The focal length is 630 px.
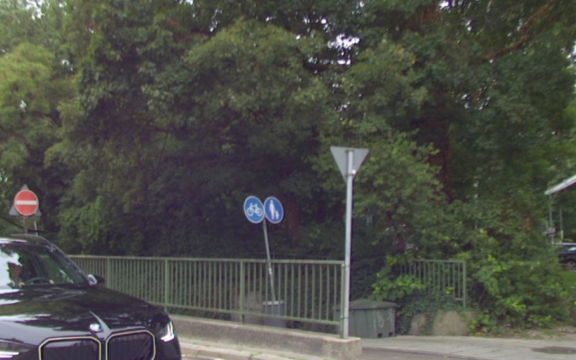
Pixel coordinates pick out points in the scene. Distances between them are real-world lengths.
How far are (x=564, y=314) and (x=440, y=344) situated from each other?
3966mm

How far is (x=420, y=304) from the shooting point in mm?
14633

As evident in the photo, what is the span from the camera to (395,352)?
37.7ft

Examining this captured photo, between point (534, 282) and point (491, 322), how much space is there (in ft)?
4.48

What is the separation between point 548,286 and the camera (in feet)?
50.5

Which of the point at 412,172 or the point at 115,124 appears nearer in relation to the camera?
the point at 412,172

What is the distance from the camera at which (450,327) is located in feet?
46.5

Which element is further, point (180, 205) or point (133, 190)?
point (133, 190)

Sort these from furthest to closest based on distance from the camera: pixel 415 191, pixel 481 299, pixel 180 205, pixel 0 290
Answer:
pixel 180 205, pixel 481 299, pixel 415 191, pixel 0 290

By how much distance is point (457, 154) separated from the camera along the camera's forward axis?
64.1 ft

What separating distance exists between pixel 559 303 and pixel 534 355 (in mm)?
4754

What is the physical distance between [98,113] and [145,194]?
4.63 meters

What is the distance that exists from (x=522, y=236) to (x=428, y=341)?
13.3 feet

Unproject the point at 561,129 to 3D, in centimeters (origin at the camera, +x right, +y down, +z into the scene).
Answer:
(747, -129, 1934)

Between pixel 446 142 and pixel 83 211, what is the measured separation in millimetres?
11393

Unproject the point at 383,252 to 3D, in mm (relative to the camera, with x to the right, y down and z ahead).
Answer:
(2215, 1717, 15638)

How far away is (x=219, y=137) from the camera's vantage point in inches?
699

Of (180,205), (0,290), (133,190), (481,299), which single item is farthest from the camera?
(133,190)

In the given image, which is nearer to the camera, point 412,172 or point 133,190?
point 412,172

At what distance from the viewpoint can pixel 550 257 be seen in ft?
53.5

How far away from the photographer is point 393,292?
49.0 ft

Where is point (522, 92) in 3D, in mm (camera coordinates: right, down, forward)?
(5410, -1944, 16347)

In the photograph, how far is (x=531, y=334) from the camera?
44.6ft
